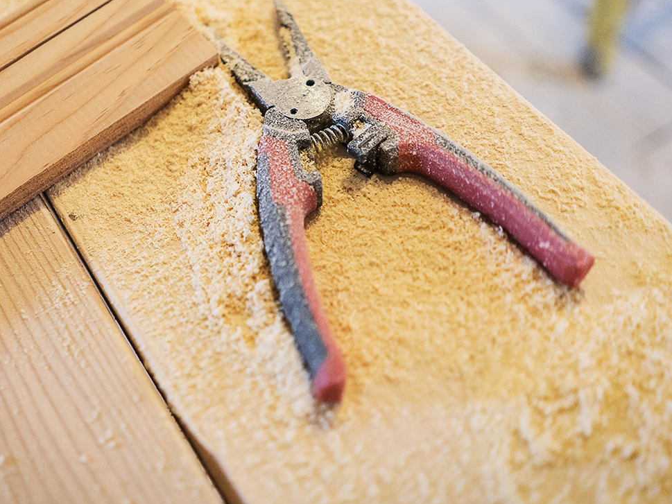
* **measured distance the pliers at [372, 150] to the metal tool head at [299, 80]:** 49 mm
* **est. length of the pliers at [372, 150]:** 169 mm
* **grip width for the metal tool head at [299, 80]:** 33 mm
